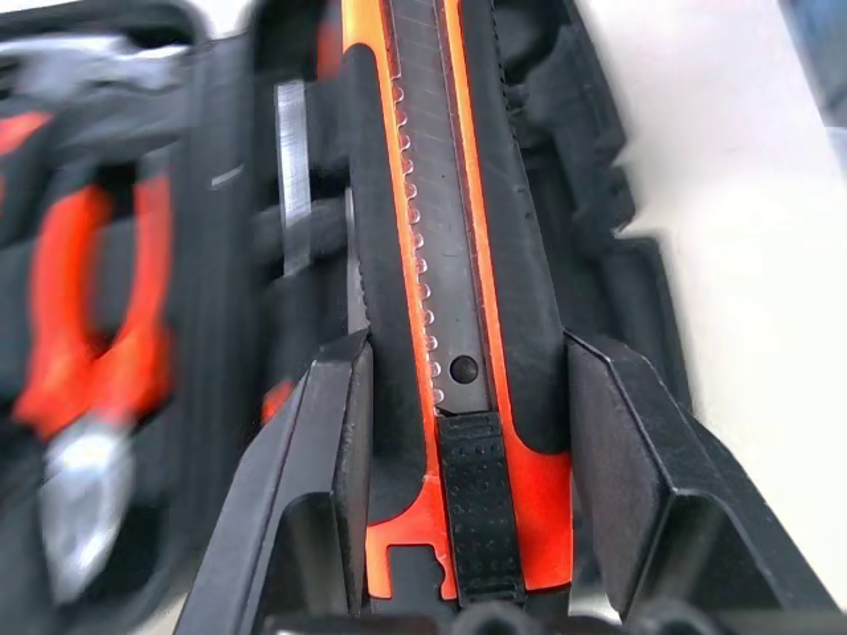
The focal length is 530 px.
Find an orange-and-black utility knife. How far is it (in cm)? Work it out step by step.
Position in the image: (471, 459)
Endpoints: (366, 305), (554, 296)
Span in the image = √((554 − 366)² + (305 − 296)²) = 188 px
Real span ≈ 3.6 cm
Depth = focal length × real span / span in the image = 530 × 3.6 / 188 = 10.1 cm
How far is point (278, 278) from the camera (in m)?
0.179
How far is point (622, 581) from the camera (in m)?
0.070
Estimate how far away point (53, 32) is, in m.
0.223
